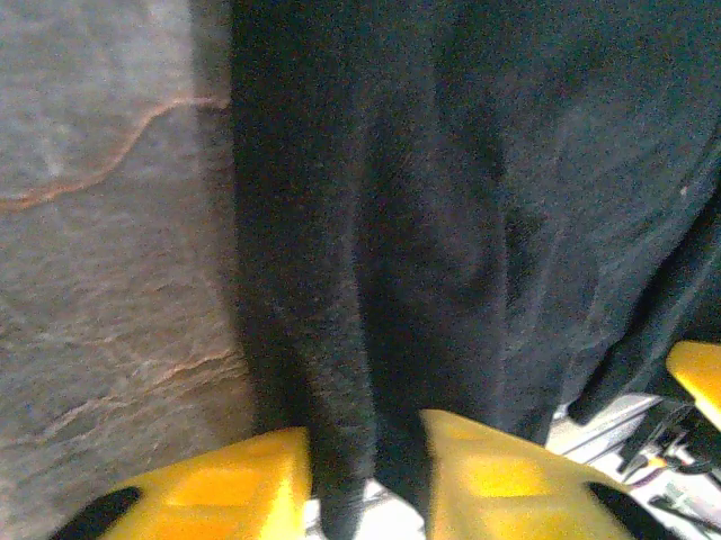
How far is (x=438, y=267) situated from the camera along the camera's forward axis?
0.292ft

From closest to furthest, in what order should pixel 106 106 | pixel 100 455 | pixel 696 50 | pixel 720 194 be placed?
pixel 106 106
pixel 100 455
pixel 696 50
pixel 720 194

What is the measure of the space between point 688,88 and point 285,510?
5.03 inches

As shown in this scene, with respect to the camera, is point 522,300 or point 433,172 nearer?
point 433,172

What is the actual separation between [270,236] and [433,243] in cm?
3.4

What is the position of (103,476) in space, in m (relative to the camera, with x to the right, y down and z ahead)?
(-0.042, 0.035, 0.074)

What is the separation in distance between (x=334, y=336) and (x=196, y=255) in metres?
0.03

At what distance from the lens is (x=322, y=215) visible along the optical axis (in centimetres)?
6.5

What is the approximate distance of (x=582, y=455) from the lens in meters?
0.28

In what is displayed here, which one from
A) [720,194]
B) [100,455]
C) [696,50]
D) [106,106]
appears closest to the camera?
[106,106]

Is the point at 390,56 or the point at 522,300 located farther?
the point at 522,300

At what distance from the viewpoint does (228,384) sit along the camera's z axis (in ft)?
0.26

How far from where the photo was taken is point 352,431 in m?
0.09

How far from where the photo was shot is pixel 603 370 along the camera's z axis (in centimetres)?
18.3

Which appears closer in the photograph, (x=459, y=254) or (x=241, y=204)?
(x=241, y=204)

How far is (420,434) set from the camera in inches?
3.43

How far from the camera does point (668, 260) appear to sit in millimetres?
168

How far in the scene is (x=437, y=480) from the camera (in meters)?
0.07

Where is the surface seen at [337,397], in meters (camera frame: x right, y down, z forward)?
(-0.003, 0.024, 0.082)

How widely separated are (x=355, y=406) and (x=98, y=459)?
0.04 meters

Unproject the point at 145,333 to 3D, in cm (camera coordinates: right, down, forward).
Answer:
(-3.0, 0.9, 6.4)

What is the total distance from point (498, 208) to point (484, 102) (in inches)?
0.90
